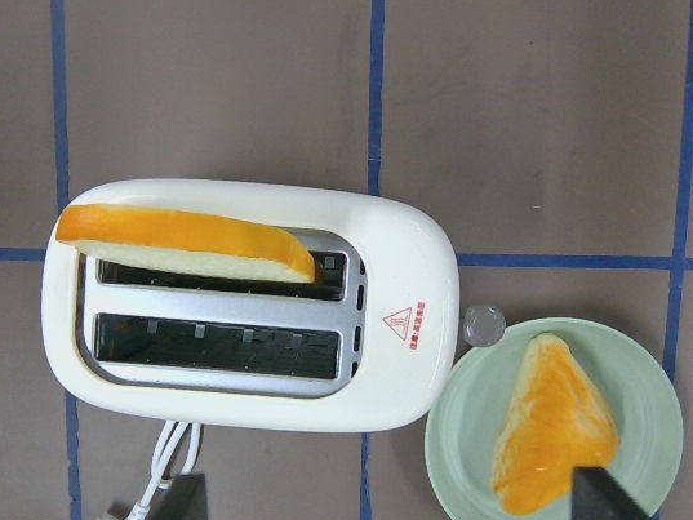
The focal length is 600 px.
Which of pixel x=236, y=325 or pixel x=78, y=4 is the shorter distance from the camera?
pixel x=236, y=325
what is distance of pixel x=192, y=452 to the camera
approx. 19.2 in
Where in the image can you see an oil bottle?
not in frame
